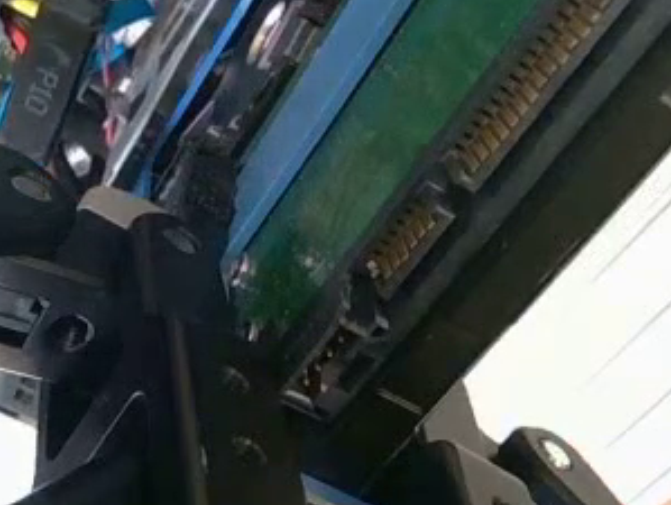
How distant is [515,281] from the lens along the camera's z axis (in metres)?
0.103

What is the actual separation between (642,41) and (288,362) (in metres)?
0.054

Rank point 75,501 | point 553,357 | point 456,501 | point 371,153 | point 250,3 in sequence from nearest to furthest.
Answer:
point 75,501 < point 456,501 < point 371,153 < point 250,3 < point 553,357

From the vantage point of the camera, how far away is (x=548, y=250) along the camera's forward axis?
10.1cm

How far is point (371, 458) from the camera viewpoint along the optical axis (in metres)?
0.113

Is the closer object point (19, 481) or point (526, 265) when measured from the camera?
point (526, 265)

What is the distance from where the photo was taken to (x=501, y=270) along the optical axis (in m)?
0.102

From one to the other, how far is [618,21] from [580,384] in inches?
14.63

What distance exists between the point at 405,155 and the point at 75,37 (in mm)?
46

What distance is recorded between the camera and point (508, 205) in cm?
10.1

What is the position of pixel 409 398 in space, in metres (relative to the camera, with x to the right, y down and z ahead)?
(0.009, 0.018, 0.111)

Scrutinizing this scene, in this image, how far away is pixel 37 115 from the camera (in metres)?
0.118

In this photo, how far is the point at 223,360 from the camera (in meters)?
0.094

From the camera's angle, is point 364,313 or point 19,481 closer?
point 364,313

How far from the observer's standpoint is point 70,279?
10.2 centimetres

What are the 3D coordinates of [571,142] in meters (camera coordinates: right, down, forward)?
(0.025, -0.012, 0.098)

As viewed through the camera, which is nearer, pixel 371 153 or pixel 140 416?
pixel 140 416

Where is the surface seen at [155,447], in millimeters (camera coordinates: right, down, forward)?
(-17, 18, 81)

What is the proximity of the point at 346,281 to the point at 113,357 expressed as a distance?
30mm

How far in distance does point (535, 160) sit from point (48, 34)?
64 millimetres

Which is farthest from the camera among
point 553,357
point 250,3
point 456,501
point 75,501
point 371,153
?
point 553,357

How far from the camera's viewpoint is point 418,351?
0.108 m
